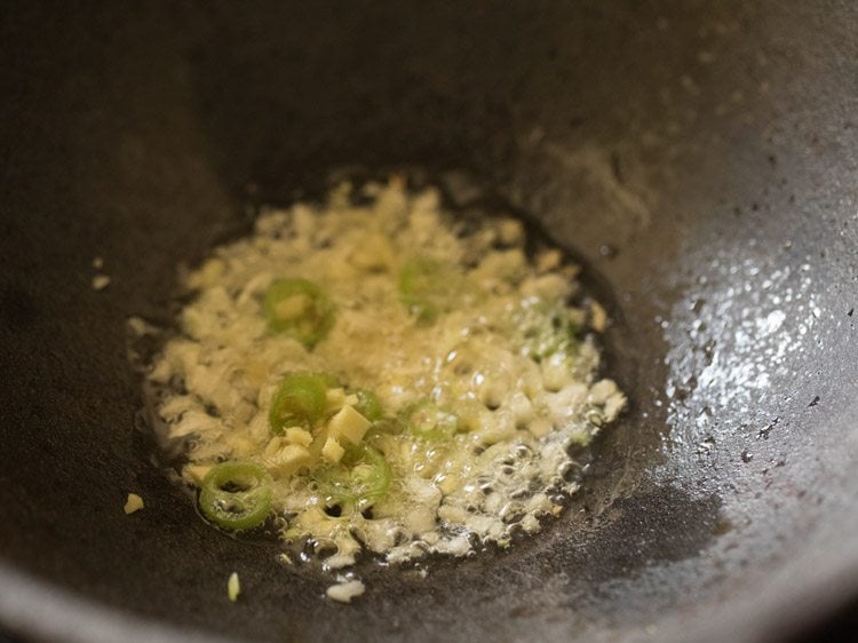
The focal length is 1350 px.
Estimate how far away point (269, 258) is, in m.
0.249
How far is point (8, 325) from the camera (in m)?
0.214
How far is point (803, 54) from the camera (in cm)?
22.4
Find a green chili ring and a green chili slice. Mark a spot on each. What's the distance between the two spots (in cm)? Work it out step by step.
Green chili ring: pixel (236, 495), depth ≈ 20.8 cm
Green chili slice: pixel (357, 478), depth ≈ 21.1 cm
Gap across the image ≈ 1.9 cm
Depth gap = 21.1 - 20.8 = 0.3 cm
Total distance = sqrt(gap across the image^2 + depth gap^2) = sqrt(1.9^2 + 0.3^2) = 1.9 cm
